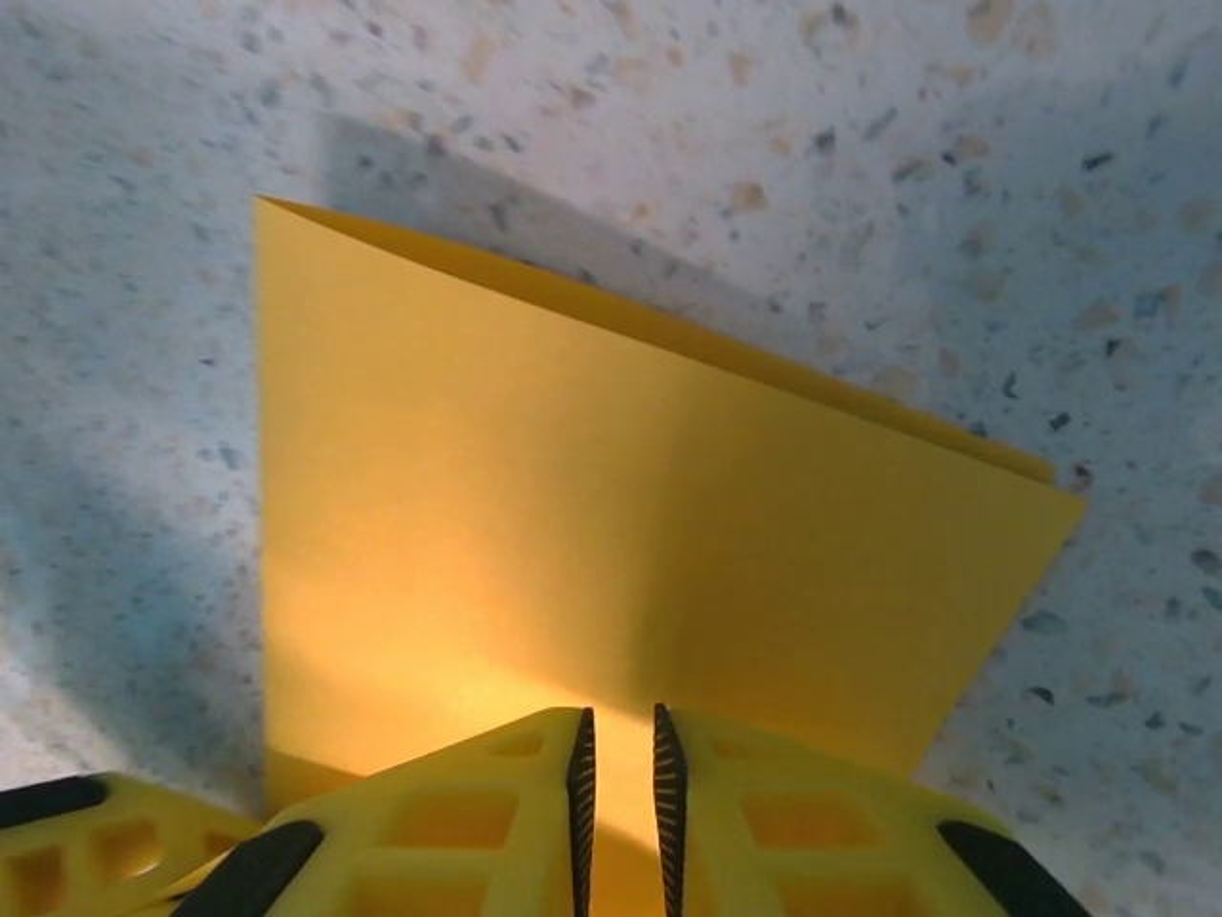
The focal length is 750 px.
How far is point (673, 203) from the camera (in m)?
0.081
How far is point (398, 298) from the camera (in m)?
0.093
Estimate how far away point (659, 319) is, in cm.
8.4
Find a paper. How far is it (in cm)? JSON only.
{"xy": [531, 507], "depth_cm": 9.5}
